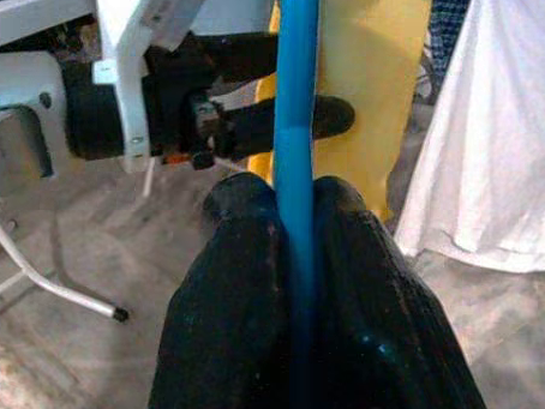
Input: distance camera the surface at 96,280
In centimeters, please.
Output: Around 118.4 centimeters
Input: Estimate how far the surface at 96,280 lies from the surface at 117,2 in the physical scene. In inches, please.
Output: Around 43.5 inches
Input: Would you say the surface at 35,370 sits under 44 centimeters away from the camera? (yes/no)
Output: No
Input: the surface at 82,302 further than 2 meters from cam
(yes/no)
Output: No
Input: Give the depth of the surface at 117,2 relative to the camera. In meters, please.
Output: Around 0.180 meters
